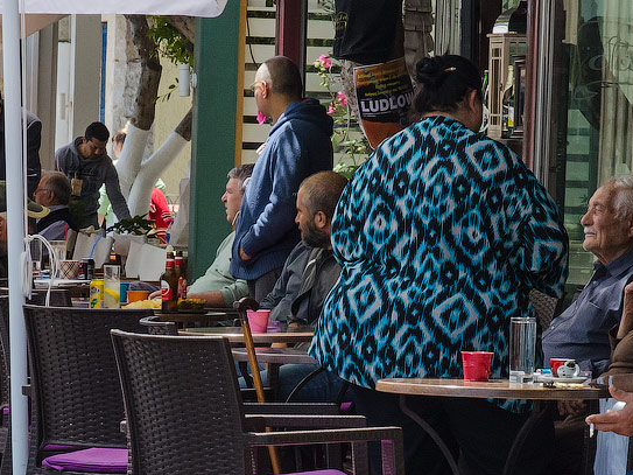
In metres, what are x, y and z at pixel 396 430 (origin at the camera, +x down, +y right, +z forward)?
(0.53, 0.22, 10.80)

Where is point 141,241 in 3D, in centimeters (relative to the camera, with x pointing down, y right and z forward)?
(2, -105, 2340)

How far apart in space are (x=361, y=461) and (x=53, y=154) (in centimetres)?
4403

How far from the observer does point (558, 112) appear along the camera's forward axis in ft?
65.7

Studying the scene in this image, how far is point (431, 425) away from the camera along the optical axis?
12.3 metres

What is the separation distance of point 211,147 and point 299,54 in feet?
9.61

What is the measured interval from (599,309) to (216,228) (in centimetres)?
1762

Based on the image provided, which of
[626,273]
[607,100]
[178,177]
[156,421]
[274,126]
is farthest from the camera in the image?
[178,177]

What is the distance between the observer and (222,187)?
29990 mm

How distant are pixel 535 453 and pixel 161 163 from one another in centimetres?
2566

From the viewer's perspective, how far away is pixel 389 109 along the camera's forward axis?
16642 millimetres

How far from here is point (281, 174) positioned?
1534cm

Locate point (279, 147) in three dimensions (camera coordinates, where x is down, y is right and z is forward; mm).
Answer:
(-355, -147, 15410)

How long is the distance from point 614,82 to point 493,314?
299 inches

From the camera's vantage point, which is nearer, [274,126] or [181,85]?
[274,126]

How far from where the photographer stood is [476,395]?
36.5 feet

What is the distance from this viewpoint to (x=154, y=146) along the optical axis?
4245 centimetres

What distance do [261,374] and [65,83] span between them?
36722 millimetres

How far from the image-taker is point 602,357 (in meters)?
12.9

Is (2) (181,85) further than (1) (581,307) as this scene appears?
Yes

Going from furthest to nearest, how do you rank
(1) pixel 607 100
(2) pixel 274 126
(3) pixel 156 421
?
(1) pixel 607 100 → (2) pixel 274 126 → (3) pixel 156 421

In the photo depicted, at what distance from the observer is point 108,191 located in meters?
32.8

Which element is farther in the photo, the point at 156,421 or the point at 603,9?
the point at 603,9
